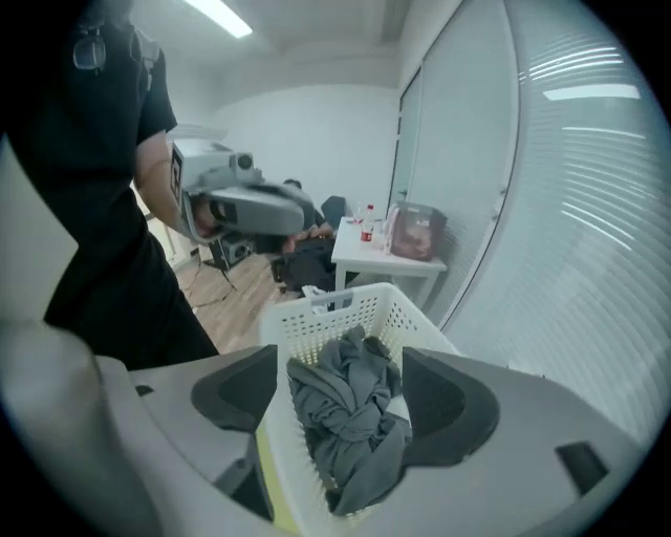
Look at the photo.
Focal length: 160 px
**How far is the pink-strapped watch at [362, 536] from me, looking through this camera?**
I'd need a view that shows the pink-strapped watch, and this one doesn't.

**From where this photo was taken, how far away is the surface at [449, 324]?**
The depth of the surface at [449, 324] is 0.70 m.

